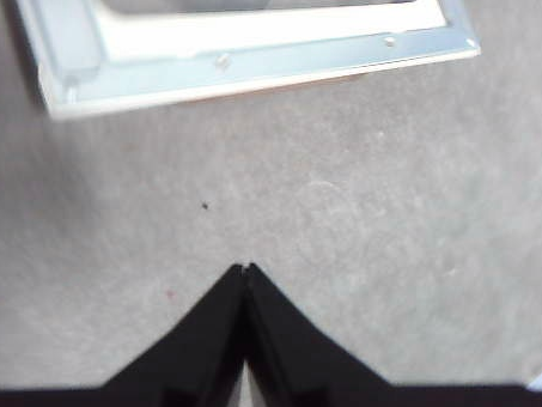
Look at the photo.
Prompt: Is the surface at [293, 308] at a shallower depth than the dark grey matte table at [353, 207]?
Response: yes

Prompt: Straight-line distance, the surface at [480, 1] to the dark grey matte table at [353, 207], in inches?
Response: Looks like 9.8 inches.

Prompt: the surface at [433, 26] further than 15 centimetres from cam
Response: yes

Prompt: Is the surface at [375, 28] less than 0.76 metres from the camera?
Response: yes

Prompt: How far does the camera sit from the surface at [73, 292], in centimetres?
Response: Looks like 24.5 centimetres.

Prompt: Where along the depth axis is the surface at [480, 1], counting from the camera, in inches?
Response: Maybe 18.4 inches.

